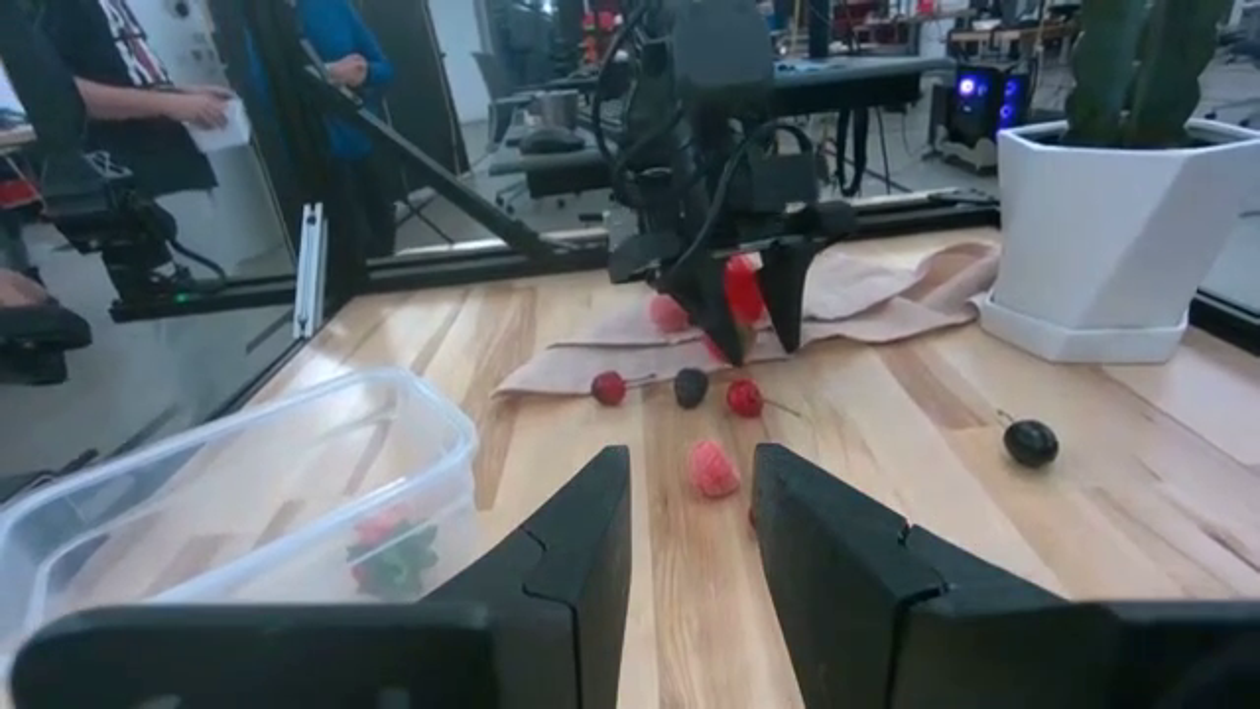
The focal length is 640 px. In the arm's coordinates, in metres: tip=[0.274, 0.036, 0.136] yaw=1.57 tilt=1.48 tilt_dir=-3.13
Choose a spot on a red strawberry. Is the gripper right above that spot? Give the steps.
Red strawberry: pixel (605, 385)
Spot straight below the gripper: below the picture
Error right in the picture ≈ -0.041 m
Error up in the picture ≈ 0.302 m
Picture right, in the arm's axes = (cos(yaw), sin(yaw)) = (cos(1.57), sin(1.57)) = (0.001, 1.000)
Picture up, in the arm's axes = (-sin(yaw), cos(yaw)) = (-1.000, 0.001)
Move = error right × picture right + error up × picture up = -0.041 × (0.001, 1.000) + 0.302 × (-1.000, 0.001) = (-0.302, -0.041) m
Goal = tip + move = (0.274, 0.036) + (-0.302, -0.041) = (-0.028, -0.005) m
Distance to move = √((-0.302)² + (-0.041)²) = 0.305 m
Lined up (within 0.02 m)? 0.305 ≥ 0.02, so no
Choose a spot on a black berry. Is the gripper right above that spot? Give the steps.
Black berry: pixel (1030, 440)
Spot straight below the gripper: below the picture
Error right in the picture ≈ 0.193 m
Error up in the picture ≈ 0.195 m
Picture right, in the arm's axes = (cos(yaw), sin(yaw)) = (cos(1.57), sin(1.57)) = (0.001, 1.000)
Picture up, in the arm's axes = (-sin(yaw), cos(yaw)) = (-1.000, 0.001)
Move = error right × picture right + error up × picture up = 0.193 × (0.001, 1.000) + 0.195 × (-1.000, 0.001) = (-0.195, 0.193) m
Goal = tip + move = (0.274, 0.036) + (-0.195, 0.193) = (0.079, 0.229) m
Distance to move = √((-0.195)² + 0.193²) = 0.274 m
Lined up (within 0.02 m)? 0.274 ≥ 0.02, so no
